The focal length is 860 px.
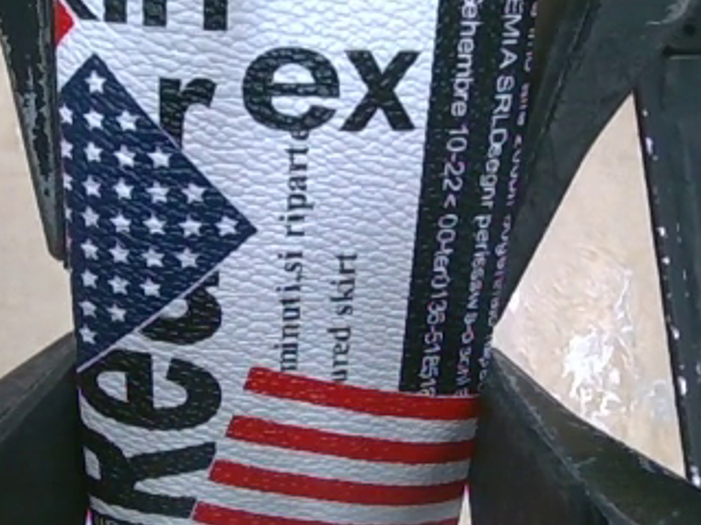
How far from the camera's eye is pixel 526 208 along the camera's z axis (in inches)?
5.09

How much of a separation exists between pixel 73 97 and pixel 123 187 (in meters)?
0.012

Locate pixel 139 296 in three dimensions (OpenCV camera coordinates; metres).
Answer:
(-0.028, 0.004, 0.111)

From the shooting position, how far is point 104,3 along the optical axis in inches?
3.85

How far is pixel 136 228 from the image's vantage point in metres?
0.107

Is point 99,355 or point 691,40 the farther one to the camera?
point 691,40

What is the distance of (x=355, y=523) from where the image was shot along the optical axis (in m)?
0.133

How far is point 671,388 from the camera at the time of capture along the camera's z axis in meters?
0.392

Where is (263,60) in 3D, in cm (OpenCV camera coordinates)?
(-1.0, -2.4, 10.1)

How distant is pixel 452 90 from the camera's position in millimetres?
107

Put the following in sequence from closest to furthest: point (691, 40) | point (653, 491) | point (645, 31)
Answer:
point (653, 491) → point (645, 31) → point (691, 40)

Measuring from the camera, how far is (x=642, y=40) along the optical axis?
11.0cm

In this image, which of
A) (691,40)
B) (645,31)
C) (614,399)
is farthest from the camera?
(691,40)

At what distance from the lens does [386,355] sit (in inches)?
4.74

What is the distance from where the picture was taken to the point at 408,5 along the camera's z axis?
0.334 ft

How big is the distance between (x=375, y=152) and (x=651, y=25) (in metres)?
0.039

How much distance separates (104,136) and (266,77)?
2.1 cm

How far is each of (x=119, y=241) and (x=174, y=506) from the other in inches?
1.69

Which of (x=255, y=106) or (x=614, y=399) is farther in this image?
(x=614, y=399)

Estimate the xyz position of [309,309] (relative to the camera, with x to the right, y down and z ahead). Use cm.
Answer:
(-0.5, 0.6, 11.4)

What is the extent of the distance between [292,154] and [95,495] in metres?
0.062

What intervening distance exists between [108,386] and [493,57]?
67 millimetres

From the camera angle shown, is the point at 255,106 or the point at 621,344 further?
the point at 621,344
